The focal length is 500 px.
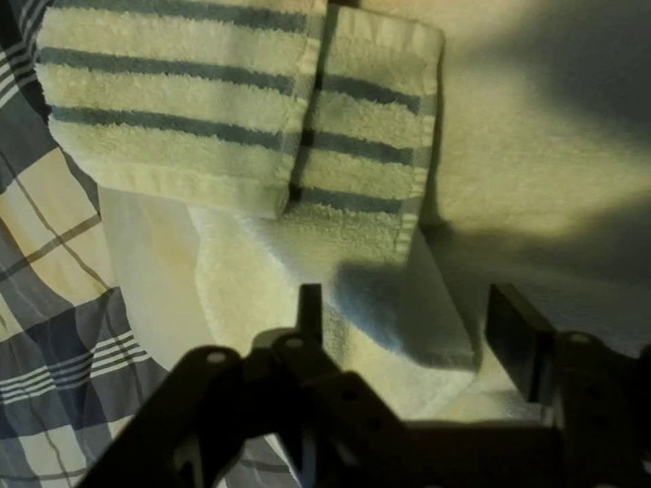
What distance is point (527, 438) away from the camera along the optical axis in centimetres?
9.2

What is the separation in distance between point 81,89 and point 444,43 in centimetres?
15.6

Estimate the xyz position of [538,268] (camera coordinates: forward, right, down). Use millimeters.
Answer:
(205, 87, 10)

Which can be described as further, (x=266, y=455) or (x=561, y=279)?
(x=266, y=455)

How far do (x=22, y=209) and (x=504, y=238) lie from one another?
0.512 m

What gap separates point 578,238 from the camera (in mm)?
196

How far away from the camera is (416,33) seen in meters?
0.201

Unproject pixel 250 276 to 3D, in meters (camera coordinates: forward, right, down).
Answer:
(0.252, -0.038, 0.017)

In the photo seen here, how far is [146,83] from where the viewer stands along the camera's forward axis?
20.9 cm

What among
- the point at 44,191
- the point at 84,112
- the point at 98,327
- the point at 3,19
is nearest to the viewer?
the point at 84,112

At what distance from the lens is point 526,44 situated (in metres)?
0.192

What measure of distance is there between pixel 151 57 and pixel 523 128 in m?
0.154

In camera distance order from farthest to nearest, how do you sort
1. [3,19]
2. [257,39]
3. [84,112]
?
1. [3,19]
2. [84,112]
3. [257,39]

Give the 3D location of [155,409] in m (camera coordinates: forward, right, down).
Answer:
(0.096, -0.033, 0.032)

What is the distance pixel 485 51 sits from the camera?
7.83 inches

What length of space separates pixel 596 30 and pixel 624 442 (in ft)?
0.508

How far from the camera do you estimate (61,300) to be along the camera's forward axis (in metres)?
0.586

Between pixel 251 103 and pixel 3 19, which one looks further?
pixel 3 19

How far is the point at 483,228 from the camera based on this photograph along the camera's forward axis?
21.3cm

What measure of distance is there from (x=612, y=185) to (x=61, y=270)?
1.788 feet

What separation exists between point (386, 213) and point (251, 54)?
8.4 centimetres

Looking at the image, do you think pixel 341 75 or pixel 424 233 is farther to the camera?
pixel 424 233

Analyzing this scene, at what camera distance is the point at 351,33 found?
7.77 inches
